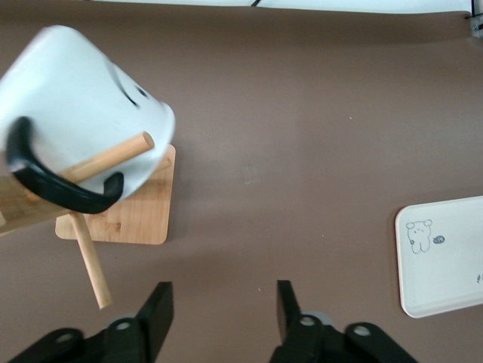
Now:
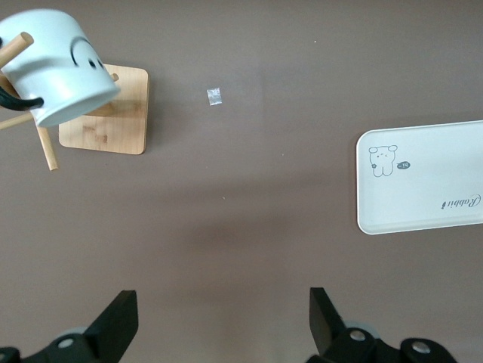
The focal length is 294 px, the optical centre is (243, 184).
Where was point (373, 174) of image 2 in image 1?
[411, 250]
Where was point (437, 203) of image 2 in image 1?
[472, 277]
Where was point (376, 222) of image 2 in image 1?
[419, 303]
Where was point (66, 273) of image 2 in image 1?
out of view
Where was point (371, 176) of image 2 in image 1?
[410, 253]
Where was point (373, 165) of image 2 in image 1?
[412, 242]
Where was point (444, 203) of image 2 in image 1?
[478, 277]
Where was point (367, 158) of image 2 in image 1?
[405, 234]
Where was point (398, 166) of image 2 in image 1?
[434, 241]
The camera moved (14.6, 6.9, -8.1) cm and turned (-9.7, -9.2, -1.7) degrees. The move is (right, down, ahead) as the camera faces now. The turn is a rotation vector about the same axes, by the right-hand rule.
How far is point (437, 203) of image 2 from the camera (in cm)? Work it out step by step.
Match in image 1: (472, 277)
Lens distortion: small
Corrected for the turn = (472, 277) rotated by (9.7, 9.2, 1.7) degrees = (544, 242)
Shift in x = 544 - 437 = 107 px
Pixels from centre = 544 - 243 = 301 px
Depth = (focal length · move right - pixels from centre · move ahead) / shift = (294 · 14.6 - 301 · (-8.1)) / 107 = (4292.4 - (-2438.1)) / 107 = 6730.5 / 107 = 62.9 cm
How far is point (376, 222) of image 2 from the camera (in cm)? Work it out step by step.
Match in image 1: (419, 303)
Lens distortion: small
Corrected for the turn = (419, 303) rotated by (9.7, 9.2, 1.7) degrees = (474, 264)
Shift in x = 474 - 376 = 98 px
Pixels from centre = 474 - 243 = 231 px
Depth = (focal length · move right - pixels from centre · move ahead) / shift = (294 · 14.6 - 231 · (-8.1)) / 98 = (4292.4 - (-1871.1)) / 98 = 6163.5 / 98 = 62.9 cm
